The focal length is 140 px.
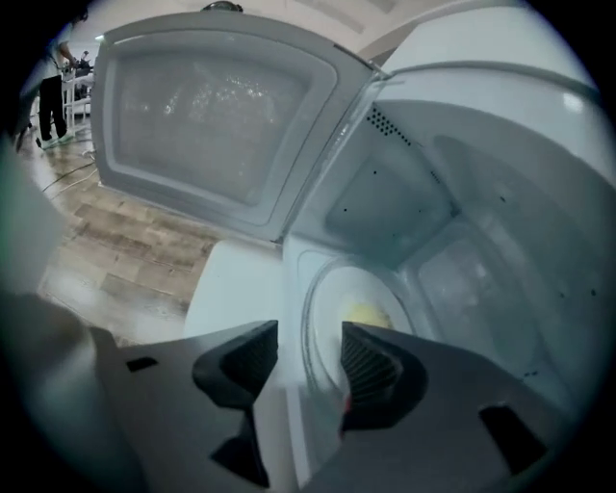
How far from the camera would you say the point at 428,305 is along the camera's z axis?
0.726 feet

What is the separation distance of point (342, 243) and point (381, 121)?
16.3 centimetres

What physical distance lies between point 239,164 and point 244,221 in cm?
7.5

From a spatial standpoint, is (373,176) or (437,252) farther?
(437,252)

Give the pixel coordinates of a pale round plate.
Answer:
[332, 312]

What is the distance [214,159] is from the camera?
130 millimetres

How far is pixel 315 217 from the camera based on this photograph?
179 millimetres

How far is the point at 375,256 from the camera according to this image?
0.255 meters

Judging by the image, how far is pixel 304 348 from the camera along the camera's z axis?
0.113 meters

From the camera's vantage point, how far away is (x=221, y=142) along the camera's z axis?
11.8cm

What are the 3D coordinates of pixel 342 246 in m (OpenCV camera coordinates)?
(0.052, -0.003, 0.222)

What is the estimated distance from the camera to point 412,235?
23.7 cm

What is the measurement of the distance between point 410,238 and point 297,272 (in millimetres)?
223

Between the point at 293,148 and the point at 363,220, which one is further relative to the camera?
the point at 363,220

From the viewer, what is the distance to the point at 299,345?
11.5cm

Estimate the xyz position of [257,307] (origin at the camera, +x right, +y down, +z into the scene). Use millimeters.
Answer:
(-59, 68, 153)

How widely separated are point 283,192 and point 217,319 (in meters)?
0.155

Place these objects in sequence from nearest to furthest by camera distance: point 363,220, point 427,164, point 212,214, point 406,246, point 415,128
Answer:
point 415,128
point 427,164
point 212,214
point 363,220
point 406,246
